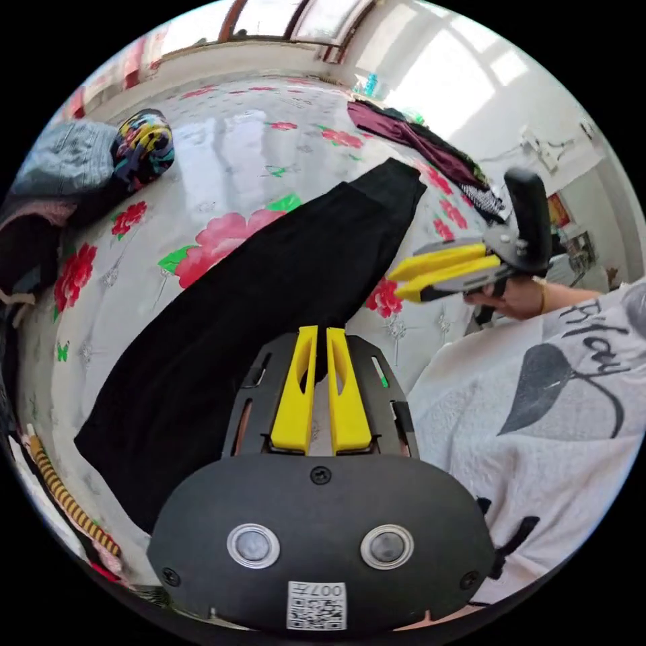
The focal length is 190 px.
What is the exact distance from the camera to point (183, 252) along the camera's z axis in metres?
0.22

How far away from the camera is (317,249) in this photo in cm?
28.2

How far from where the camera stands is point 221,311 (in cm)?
21.9

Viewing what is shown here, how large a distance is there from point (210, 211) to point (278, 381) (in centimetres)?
32.8

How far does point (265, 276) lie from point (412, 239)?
33.0 cm

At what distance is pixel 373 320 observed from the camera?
0.946 ft

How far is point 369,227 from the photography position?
1.085ft

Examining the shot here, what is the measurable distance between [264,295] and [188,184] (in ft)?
1.00

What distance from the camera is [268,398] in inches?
2.93

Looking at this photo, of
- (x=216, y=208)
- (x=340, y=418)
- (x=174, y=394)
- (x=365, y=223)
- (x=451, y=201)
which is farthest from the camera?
(x=451, y=201)

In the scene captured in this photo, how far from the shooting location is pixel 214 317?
21.5cm

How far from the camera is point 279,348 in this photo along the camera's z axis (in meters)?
0.10

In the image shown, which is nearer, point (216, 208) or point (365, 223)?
point (216, 208)

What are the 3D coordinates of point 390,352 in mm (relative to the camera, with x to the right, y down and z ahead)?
(101, 38, 284)

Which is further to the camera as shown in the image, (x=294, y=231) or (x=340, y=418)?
(x=294, y=231)

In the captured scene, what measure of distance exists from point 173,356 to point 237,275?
0.444 ft

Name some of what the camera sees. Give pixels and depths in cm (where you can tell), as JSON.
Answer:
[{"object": "black pants", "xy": [269, 296], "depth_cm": 24.1}, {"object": "flowered bed cover", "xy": [222, 155]}, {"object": "striped garment", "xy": [61, 495]}]

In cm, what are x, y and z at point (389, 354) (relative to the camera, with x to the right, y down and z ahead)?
(9.9, 4.2, 28.3)
